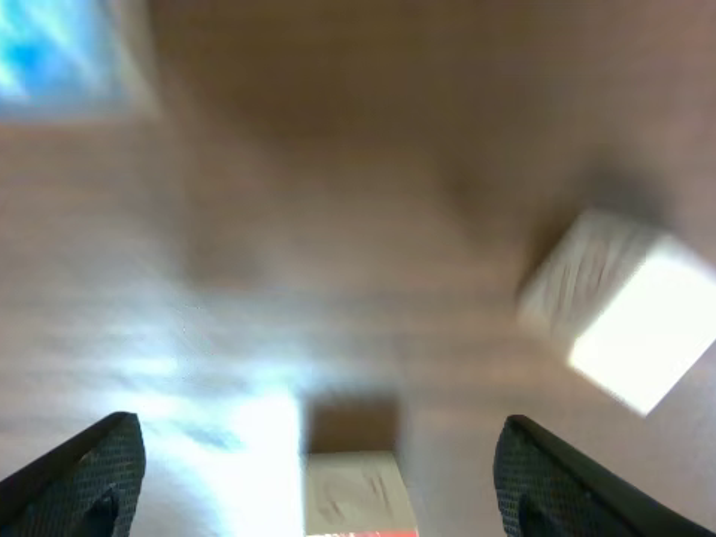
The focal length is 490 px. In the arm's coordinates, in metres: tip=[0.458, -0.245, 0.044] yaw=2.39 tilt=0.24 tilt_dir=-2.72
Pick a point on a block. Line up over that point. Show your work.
Block: at (628, 300)
Where the gripper would land: (296, 340)
Offset right in the picture ≈ 0.079 m
Offset up in the picture ≈ 0.020 m
Picture right, in the arm's axes = (cos(yaw), sin(yaw)) = (cos(2.39), sin(2.39)) = (-0.731, 0.683)
Picture up, in the arm's axes = (-sin(yaw), cos(yaw)) = (-0.683, -0.731)
Move = offset right * picture right + offset up * picture up = 0.079 * (-0.731, 0.683) + 0.020 * (-0.683, -0.731) = (-0.071, 0.039) m
Goal = tip + move = (0.458, -0.245) + (-0.071, 0.039) = (0.387, -0.206) m
Distance to move = sqrt((-0.071)^2 + 0.039^2) = 0.081 m
Lined up already (within 0.02 m)? 0.081 >= 0.02, so no
